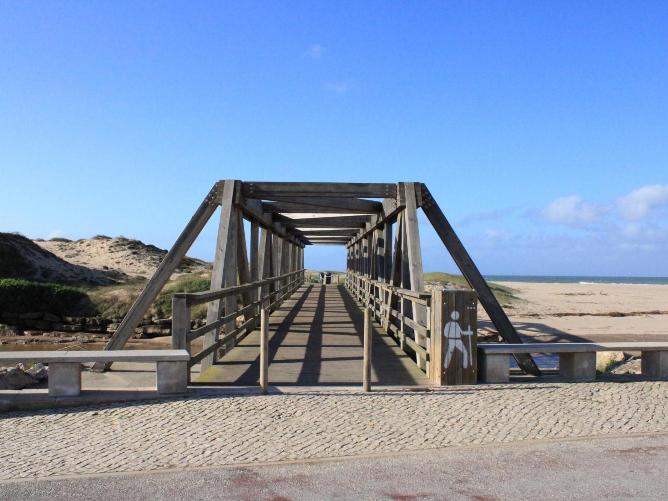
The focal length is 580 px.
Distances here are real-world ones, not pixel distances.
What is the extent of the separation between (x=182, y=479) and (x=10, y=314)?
19.4 metres

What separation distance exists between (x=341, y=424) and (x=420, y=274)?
3.56 m

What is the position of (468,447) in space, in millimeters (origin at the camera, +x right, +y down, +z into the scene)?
(1004, 1468, 4322)

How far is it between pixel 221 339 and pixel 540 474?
15.4 feet

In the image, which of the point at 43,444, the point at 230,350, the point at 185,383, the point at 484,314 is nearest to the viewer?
the point at 43,444

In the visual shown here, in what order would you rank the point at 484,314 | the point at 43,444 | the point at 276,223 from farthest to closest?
1. the point at 484,314
2. the point at 276,223
3. the point at 43,444

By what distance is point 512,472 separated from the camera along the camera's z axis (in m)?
3.80

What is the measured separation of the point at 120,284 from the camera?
31251mm

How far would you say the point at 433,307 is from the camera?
655 cm

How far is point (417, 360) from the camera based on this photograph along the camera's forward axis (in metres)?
7.76

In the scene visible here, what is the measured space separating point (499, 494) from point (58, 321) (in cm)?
1996

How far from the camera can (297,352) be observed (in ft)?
28.1

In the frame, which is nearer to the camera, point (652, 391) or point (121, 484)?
point (121, 484)

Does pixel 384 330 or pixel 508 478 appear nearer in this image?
pixel 508 478

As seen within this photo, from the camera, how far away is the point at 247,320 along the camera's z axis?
1066 centimetres

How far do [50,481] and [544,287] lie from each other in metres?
55.1

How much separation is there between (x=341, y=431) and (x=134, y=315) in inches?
156

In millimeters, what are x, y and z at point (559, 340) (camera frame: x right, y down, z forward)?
(6166, 2462, 15879)

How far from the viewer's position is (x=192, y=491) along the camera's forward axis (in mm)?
3484

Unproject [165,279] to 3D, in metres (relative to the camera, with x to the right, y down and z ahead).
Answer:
(-2.35, 0.40, 8.02)

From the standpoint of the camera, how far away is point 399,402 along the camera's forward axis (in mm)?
5615

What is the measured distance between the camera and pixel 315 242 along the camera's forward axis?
91.6 feet

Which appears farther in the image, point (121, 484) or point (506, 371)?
point (506, 371)
